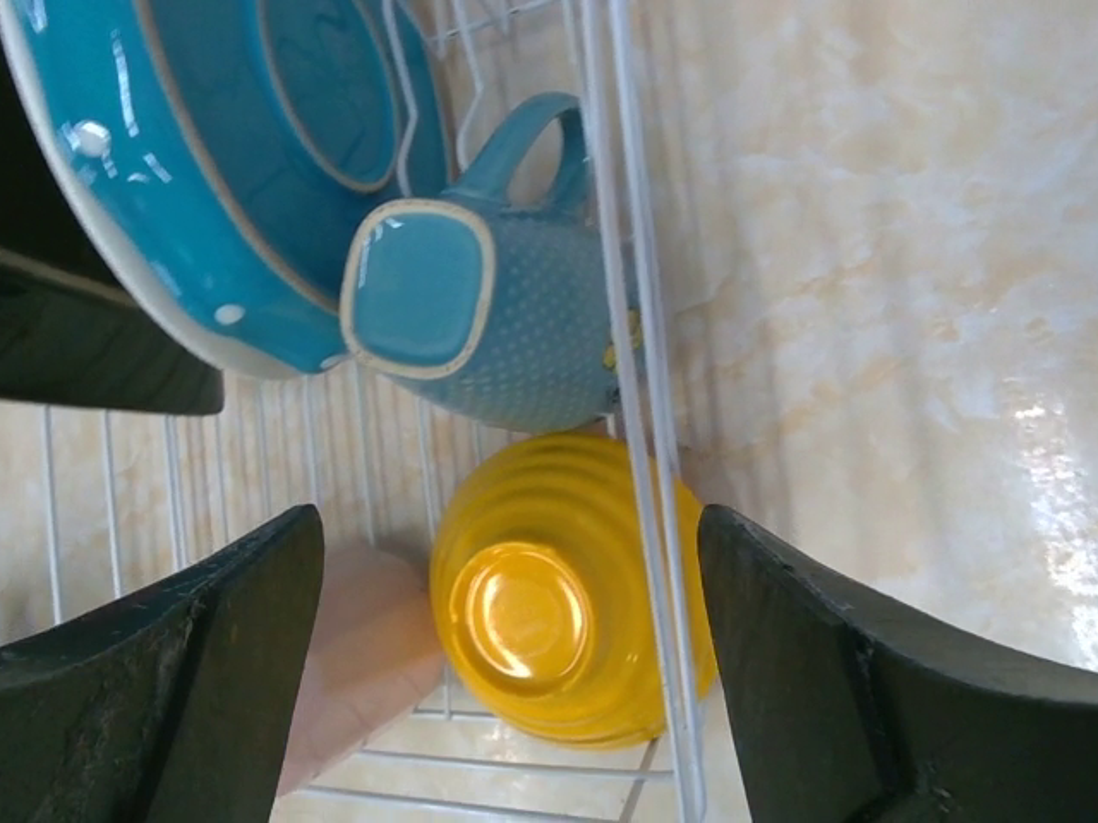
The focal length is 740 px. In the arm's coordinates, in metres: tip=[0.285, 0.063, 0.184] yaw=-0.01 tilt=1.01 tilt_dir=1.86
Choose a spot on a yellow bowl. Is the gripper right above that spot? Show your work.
Yellow bowl: pixel (537, 566)
Where the gripper would land: (668, 498)
Offset right in the image ≈ -0.037 m
Offset up in the image ≈ -0.022 m
Image right, in the arm's axes = (cos(yaw), sin(yaw)) = (cos(-0.01), sin(-0.01)) = (1.000, -0.010)
Image up, in the arm's axes = (-sin(yaw), cos(yaw)) = (0.010, 1.000)
Move = offset right * image right + offset up * image up = -0.037 * (1.000, -0.010) + (-0.022) * (0.010, 1.000) = (-0.037, -0.022) m
New position = tip + move = (0.285, 0.063) + (-0.037, -0.022) = (0.248, 0.041) m
Length of the move = sqrt((-0.037)^2 + (-0.022)^2) = 0.043 m
Lined up (within 0.02 m)? 0.043 >= 0.02, so no
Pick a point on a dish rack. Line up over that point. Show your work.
Dish rack: pixel (330, 441)
Where the gripper would land: (668, 498)
Offset right in the image ≈ -0.185 m
Offset up in the image ≈ 0.024 m
Image right, in the arm's axes = (cos(yaw), sin(yaw)) = (cos(-0.01), sin(-0.01)) = (1.000, -0.010)
Image up, in the arm's axes = (-sin(yaw), cos(yaw)) = (0.010, 1.000)
Move = offset right * image right + offset up * image up = -0.185 * (1.000, -0.010) + 0.024 * (0.010, 1.000) = (-0.185, 0.026) m
New position = tip + move = (0.285, 0.063) + (-0.185, 0.026) = (0.100, 0.089) m
Length of the move = sqrt((-0.185)^2 + 0.026^2) = 0.187 m
Already lined up (within 0.02 m)? 0.187 >= 0.02, so no
